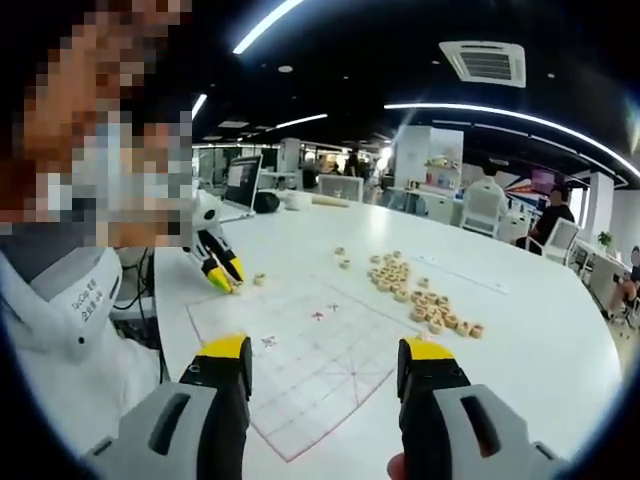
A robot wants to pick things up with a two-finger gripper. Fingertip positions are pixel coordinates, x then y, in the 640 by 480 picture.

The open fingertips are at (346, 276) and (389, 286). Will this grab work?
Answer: No

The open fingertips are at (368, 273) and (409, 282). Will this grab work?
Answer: Yes

